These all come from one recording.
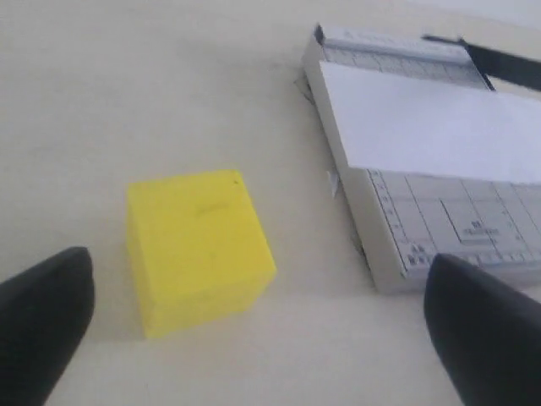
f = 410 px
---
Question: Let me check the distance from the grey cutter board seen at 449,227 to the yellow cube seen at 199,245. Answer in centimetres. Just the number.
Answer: 18

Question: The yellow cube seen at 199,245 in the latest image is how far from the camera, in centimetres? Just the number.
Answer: 20

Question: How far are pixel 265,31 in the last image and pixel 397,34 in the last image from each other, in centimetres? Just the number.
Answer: 17

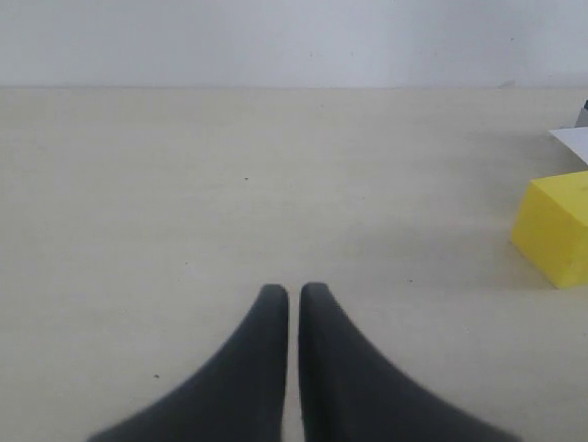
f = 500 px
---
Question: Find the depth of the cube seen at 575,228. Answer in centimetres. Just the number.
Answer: 35

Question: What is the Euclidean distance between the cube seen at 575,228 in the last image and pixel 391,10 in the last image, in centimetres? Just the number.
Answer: 38

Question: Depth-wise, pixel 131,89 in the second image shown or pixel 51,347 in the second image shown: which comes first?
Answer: pixel 51,347 in the second image shown

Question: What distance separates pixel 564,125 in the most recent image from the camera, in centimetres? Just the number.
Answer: 61

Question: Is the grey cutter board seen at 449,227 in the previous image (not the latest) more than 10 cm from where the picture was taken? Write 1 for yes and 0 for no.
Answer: 1

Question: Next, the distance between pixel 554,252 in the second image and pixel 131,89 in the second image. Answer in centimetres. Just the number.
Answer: 53

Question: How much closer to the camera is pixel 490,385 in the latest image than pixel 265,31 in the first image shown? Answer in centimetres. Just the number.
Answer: 11

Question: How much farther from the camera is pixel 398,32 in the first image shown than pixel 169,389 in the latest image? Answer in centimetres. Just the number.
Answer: 18

